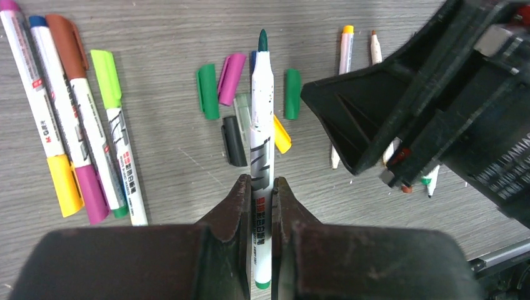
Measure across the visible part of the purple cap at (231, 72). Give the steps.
True size ~ 4.1 cm
Edge pixels: (222, 104), (237, 53)
Size in pixels = sqrt((237 - 222)**2 + (104 - 53)**2) = 53 px
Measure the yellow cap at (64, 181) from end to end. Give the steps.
True size ~ 4.0 cm
Edge pixels: (56, 155), (74, 213)
Size in pixels = sqrt((74 - 56)**2 + (213 - 155)**2) = 61 px
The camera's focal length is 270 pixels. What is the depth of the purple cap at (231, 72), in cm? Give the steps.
Depth = focal length * true size / size in pixels = 270 * 4.1 / 53 = 20.9 cm
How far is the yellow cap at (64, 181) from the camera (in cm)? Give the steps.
Depth = focal length * true size / size in pixels = 270 * 4.0 / 61 = 17.7 cm
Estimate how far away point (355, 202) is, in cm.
26.4
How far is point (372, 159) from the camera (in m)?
0.156
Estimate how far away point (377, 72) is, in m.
0.146
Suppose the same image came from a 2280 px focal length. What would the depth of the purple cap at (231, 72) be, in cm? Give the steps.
Depth = focal length * true size / size in pixels = 2280 * 4.1 / 53 = 176.4 cm
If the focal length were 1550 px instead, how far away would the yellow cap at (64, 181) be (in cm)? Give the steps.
Depth = focal length * true size / size in pixels = 1550 * 4.0 / 61 = 101.6 cm
